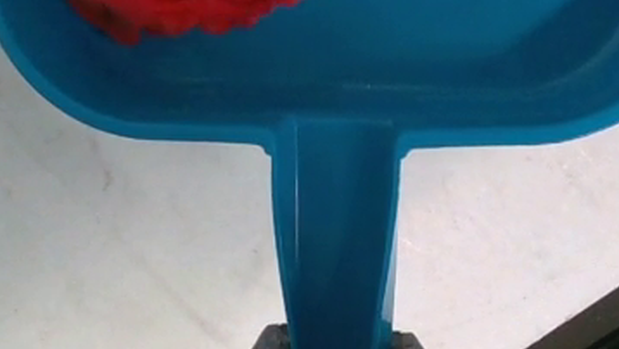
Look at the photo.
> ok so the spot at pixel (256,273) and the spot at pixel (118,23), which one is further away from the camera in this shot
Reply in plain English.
The spot at pixel (256,273).
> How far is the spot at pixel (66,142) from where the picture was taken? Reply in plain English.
Depth: 0.201 metres.
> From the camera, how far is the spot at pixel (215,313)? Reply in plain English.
Somewhere near 0.212 metres.
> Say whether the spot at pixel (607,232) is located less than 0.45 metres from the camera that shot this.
yes
